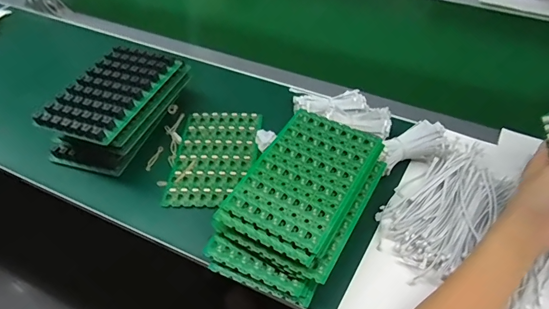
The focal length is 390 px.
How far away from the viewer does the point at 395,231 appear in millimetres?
479

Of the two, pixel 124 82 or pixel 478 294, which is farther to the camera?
pixel 124 82

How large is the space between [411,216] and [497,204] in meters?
0.12

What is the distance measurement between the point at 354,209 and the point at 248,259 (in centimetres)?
13.7

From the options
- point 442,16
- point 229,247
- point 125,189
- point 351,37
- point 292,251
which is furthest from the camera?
point 351,37

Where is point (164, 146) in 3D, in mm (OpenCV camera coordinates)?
(-168, -10, 618)

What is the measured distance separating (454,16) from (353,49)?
290mm

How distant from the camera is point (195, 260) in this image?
488 mm

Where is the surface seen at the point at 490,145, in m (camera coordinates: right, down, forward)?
(0.334, -0.013, 0.577)

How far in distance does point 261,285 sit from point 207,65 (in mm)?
469

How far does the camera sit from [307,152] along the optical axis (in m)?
0.49

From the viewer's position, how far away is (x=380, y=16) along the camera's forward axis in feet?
3.45

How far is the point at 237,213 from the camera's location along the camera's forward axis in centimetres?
43.2

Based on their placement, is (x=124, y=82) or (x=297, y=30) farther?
(x=297, y=30)

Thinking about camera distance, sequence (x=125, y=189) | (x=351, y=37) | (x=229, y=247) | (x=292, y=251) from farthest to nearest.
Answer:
(x=351, y=37) → (x=125, y=189) → (x=229, y=247) → (x=292, y=251)

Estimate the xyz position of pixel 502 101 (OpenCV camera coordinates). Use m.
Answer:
(0.569, -0.132, 0.938)

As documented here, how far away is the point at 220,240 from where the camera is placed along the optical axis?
450 mm

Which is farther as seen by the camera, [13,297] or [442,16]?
[13,297]

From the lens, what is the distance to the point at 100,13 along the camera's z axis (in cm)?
114.4

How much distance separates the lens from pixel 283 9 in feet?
3.88

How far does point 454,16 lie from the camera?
3.227 feet

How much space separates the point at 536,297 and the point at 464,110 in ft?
2.43

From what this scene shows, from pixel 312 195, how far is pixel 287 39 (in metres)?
0.91
